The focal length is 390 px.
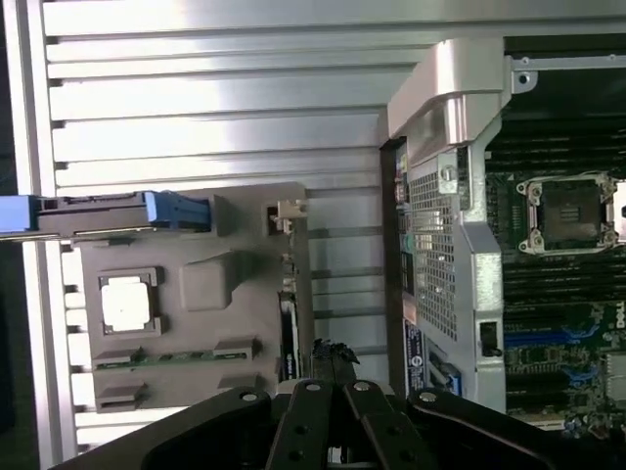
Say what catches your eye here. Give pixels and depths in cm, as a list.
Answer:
- gpu (288, 339): 29.9 cm

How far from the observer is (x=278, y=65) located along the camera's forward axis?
14.51 inches

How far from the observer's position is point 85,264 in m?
0.364

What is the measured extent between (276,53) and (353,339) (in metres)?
0.288

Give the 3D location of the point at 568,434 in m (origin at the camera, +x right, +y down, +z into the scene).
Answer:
(0.245, 0.186, 0.364)

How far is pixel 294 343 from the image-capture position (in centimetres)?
29.8

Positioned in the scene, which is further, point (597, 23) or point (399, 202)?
point (597, 23)

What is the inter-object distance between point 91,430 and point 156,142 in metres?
0.293

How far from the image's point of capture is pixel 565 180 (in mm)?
363

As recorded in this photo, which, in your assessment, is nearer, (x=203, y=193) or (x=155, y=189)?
(x=203, y=193)

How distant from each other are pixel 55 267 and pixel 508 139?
45.0 centimetres

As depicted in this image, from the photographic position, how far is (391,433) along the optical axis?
8.4 centimetres

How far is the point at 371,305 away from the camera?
0.382 meters

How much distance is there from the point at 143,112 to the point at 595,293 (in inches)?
18.50

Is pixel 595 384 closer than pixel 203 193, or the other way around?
pixel 203 193

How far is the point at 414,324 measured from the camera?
330 mm

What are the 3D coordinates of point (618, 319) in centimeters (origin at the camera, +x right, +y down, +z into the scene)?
(29.9, 7.8, 37.1)

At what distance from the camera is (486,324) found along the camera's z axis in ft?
0.702
